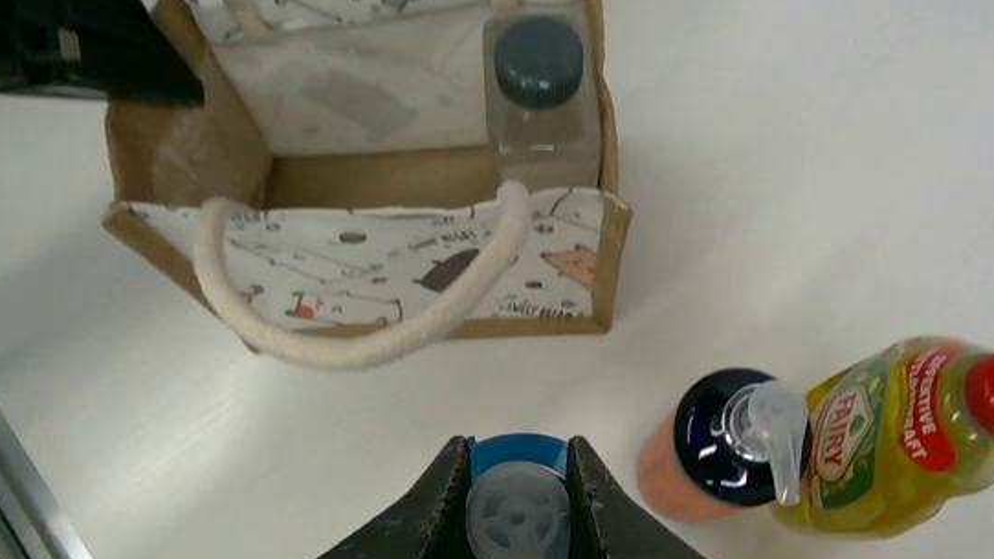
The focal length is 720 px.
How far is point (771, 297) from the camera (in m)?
0.440
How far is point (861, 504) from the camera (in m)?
0.298
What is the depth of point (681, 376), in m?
0.428
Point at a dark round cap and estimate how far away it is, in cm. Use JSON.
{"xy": [540, 57], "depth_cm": 28.0}
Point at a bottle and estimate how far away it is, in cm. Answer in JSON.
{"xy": [923, 424], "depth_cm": 25.3}
